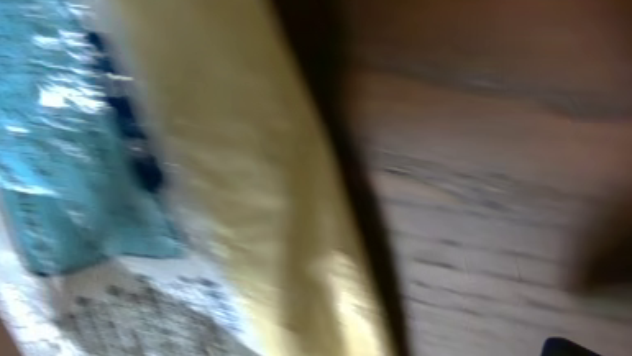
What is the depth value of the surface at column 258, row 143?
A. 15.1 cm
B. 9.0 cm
B
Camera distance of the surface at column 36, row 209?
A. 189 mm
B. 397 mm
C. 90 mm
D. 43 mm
C
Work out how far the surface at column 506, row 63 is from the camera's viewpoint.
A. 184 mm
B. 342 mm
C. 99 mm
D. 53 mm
C
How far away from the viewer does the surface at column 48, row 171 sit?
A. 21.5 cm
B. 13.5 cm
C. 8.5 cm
C
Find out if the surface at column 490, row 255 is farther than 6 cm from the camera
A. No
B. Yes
B
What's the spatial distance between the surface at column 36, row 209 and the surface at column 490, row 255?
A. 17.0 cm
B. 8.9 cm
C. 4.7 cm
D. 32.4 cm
B
